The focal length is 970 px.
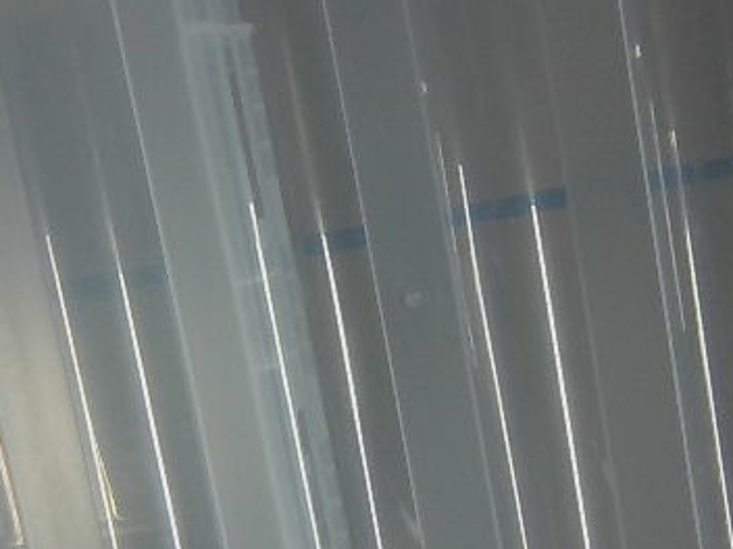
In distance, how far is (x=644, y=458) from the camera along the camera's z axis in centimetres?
48.6

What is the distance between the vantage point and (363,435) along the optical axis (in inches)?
19.06

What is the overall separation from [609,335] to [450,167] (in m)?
0.12

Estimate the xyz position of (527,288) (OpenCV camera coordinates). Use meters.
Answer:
(0.079, 0.007, 0.474)

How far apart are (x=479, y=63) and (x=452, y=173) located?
0.177ft

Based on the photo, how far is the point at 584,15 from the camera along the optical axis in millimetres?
454

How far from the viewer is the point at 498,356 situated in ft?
1.57

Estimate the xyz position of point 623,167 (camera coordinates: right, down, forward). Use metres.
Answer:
(0.125, -0.052, 0.464)

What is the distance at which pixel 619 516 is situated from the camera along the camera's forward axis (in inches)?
19.31

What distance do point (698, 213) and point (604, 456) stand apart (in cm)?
13.0

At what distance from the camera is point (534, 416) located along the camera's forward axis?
484 mm

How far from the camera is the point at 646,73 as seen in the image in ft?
1.50

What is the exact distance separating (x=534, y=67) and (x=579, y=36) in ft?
0.09

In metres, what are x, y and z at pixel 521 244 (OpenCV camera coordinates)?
(0.076, -0.015, 0.471)

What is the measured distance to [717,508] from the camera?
488 mm

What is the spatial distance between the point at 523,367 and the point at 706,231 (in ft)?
0.36

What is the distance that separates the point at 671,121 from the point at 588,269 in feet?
0.27

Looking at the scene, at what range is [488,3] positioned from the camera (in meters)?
0.46
